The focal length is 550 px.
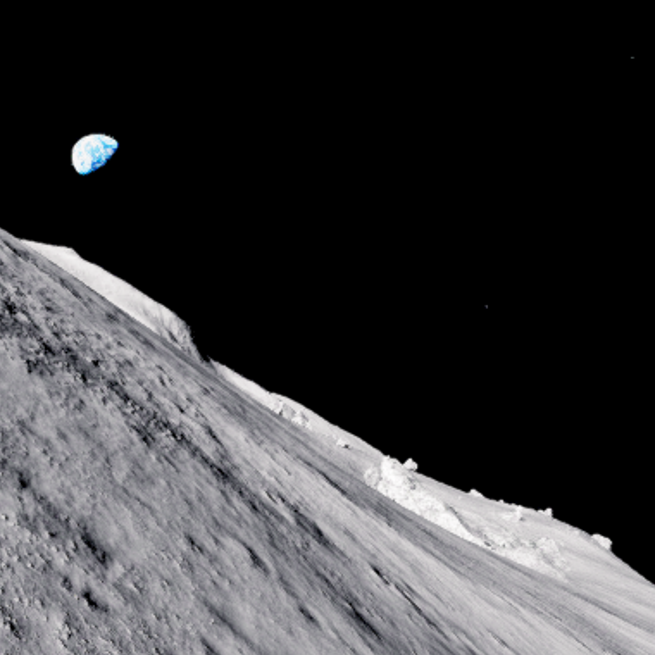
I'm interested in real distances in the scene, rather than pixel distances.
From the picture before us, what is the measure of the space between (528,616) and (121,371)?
2442 centimetres

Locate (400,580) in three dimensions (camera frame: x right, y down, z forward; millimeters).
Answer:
(2514, 9145, 20654)

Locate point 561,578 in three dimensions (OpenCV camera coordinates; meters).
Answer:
(25.81, 28.25, 66.20)

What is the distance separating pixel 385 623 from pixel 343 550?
14.6 ft

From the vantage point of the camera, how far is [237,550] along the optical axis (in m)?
12.4

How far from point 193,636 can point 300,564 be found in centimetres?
688

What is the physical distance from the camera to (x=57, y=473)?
9.70 m

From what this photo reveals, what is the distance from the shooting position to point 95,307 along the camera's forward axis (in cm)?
4441

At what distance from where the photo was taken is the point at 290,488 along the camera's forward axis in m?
23.4

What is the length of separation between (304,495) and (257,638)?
48.5ft

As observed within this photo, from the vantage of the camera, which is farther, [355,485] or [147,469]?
[355,485]

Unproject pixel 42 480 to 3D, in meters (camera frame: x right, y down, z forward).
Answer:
(-4.91, 2.62, 9.06)

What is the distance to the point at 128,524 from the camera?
9.81 metres

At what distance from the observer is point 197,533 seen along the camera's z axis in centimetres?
1172

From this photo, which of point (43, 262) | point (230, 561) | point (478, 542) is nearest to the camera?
point (230, 561)

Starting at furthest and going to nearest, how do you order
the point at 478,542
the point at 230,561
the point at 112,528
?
the point at 478,542, the point at 230,561, the point at 112,528

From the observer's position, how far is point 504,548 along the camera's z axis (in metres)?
67.8

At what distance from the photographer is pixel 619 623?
161ft

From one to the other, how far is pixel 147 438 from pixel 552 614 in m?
30.8

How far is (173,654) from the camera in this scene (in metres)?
7.33

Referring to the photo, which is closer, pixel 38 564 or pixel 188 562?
pixel 38 564

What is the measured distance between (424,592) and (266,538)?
950cm

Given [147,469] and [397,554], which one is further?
[397,554]
